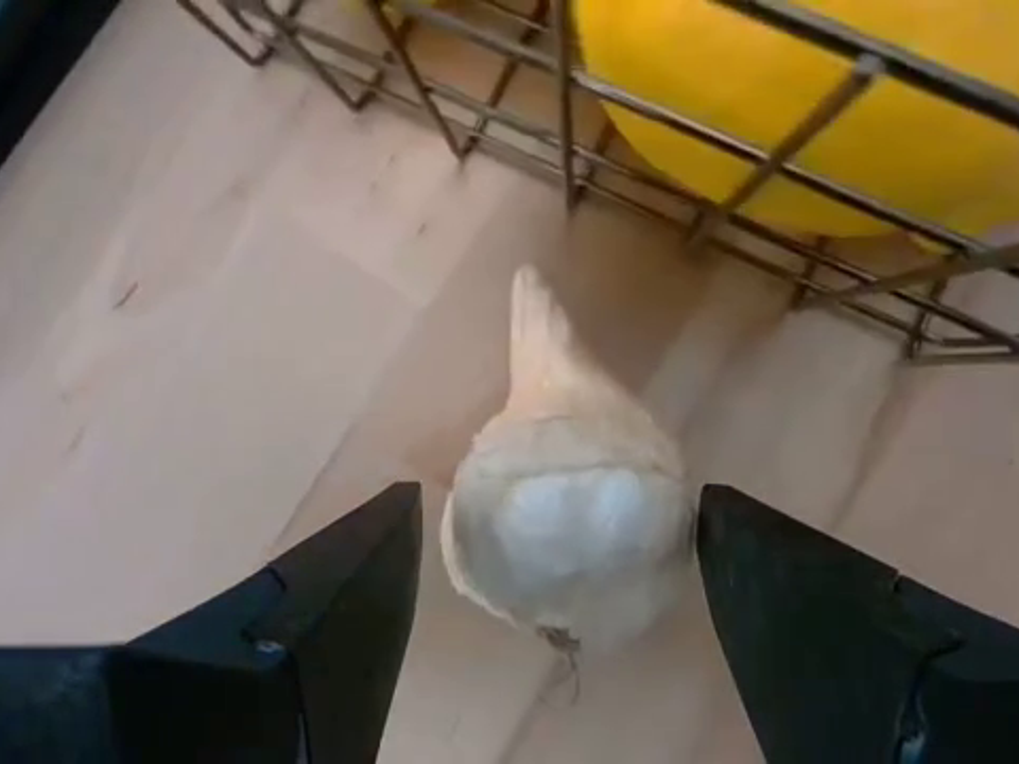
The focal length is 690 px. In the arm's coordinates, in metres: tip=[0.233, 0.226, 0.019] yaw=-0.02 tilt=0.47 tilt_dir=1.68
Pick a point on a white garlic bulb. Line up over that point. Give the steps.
White garlic bulb: pixel (561, 510)
Spot straight below the gripper: (568, 509)
Offset right in the image ≈ -0.001 m
Offset up in the image ≈ 0.000 m
Image right, in the arm's axes = (cos(yaw), sin(yaw)) = (cos(-0.02), sin(-0.02)) = (1.000, -0.020)
Image up, in the arm's axes = (-sin(yaw), cos(yaw)) = (0.020, 1.000)
Move = offset right · image right + offset up · image up = -0.001 · (1.000, -0.020) + 0.000 · (0.020, 1.000) = (-0.001, 0.000) m
Goal = tip + move = (0.233, 0.226) + (-0.001, 0.000) = (0.232, 0.226) m
Length of the move = √((-0.001)² + 0.000²) = 0.001 m
Lined up already (within 0.02 m)? 0.001 < 0.02, so yes
